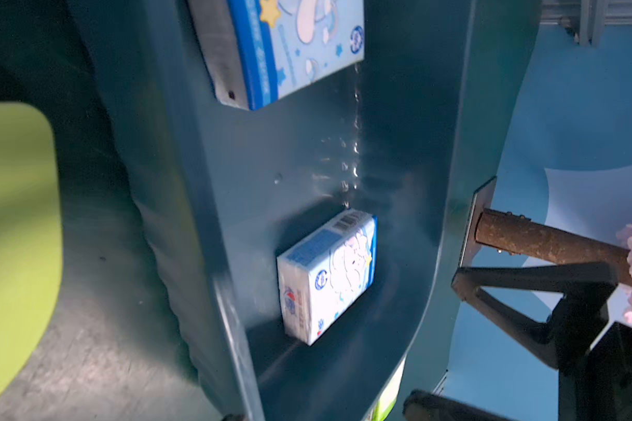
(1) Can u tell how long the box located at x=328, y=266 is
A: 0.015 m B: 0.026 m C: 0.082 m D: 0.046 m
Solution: C: 0.082 m
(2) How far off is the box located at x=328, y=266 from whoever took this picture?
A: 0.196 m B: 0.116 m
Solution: A: 0.196 m
